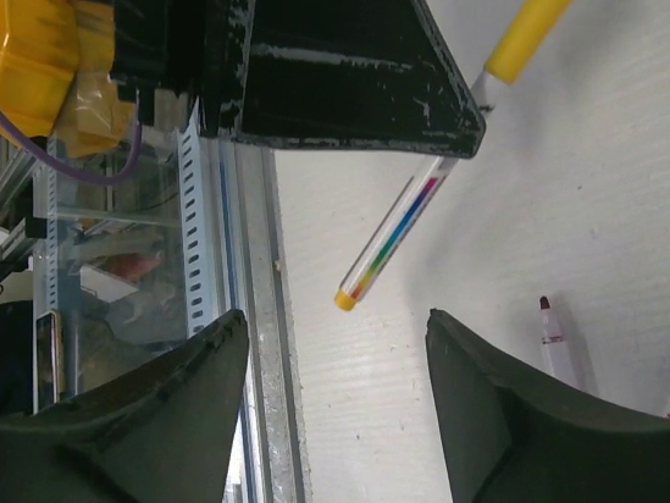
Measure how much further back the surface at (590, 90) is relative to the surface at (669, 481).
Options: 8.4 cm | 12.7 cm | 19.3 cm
12.7 cm
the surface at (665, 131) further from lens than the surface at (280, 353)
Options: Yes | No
No
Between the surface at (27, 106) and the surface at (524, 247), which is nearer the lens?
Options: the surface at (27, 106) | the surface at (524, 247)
the surface at (524, 247)
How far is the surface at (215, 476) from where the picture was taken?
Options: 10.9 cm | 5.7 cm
10.9 cm
